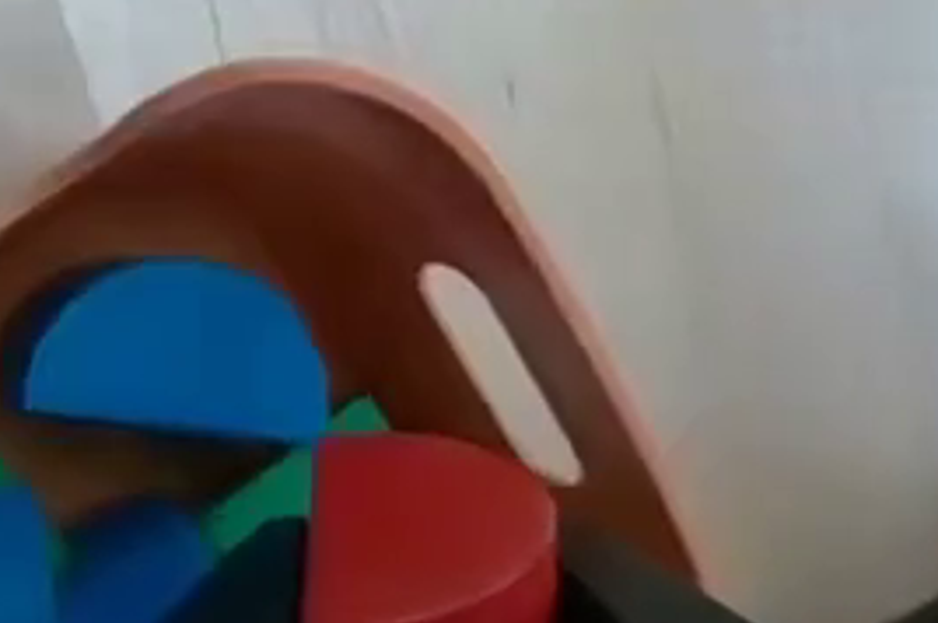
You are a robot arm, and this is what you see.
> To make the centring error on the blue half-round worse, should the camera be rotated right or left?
right
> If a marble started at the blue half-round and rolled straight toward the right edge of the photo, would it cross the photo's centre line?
yes
